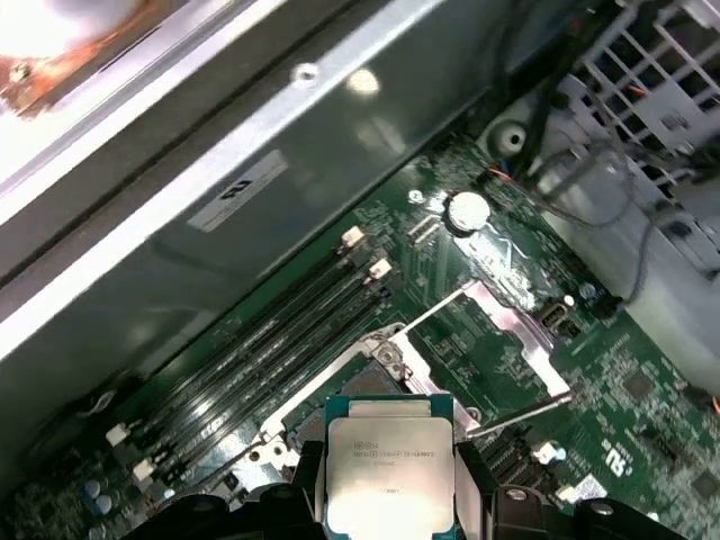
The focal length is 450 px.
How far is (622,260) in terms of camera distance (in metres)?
0.243

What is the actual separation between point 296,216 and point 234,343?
0.253ft

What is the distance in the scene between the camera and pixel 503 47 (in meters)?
0.164

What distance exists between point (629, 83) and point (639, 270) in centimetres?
9.8

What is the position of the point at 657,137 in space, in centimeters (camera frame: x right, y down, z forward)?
(14.7, -6.8, 21.7)

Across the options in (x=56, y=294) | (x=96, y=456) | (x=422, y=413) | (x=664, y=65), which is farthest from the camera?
(x=96, y=456)

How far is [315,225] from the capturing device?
219mm

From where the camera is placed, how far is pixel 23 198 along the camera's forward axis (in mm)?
255

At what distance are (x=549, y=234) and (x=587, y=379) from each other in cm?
7.6

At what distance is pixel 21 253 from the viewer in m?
0.076

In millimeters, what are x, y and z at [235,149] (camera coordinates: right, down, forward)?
(-22, -23, 80)

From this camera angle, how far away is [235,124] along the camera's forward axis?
0.262ft

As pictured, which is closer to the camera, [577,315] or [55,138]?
[577,315]

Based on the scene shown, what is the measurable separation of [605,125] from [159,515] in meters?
0.262

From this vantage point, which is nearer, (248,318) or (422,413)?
(422,413)

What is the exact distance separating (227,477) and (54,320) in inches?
6.55

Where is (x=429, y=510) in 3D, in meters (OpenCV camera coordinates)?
(0.024, 0.079, 0.150)

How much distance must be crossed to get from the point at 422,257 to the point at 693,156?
0.398 ft

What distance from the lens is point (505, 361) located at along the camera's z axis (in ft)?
0.738

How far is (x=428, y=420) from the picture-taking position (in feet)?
0.505

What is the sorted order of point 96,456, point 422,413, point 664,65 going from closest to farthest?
point 422,413
point 664,65
point 96,456

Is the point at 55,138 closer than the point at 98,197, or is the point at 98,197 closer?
the point at 98,197

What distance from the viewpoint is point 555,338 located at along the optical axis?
0.226m
